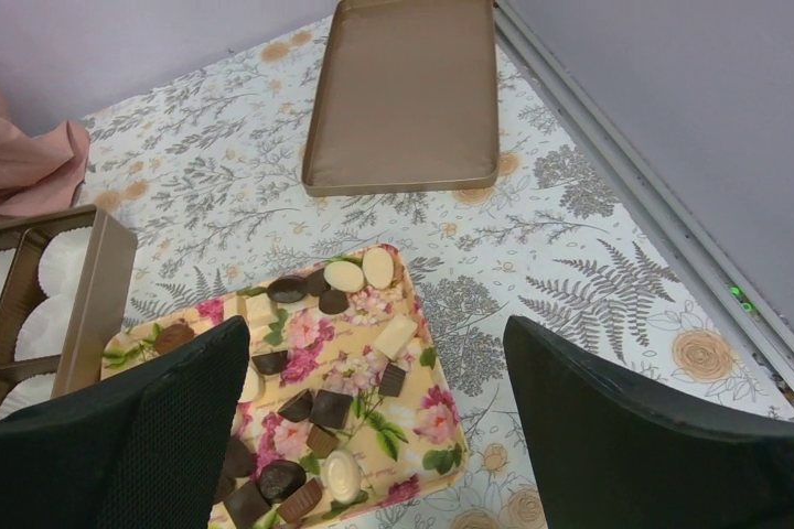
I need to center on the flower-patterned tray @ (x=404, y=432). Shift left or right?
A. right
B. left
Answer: A. right
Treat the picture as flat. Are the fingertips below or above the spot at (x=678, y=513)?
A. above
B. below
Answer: A. above
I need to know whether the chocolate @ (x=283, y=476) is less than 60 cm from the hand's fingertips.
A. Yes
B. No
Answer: A. Yes
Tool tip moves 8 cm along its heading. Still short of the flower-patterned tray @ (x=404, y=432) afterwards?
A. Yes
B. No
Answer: B. No
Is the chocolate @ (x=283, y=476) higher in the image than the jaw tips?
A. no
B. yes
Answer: A. no
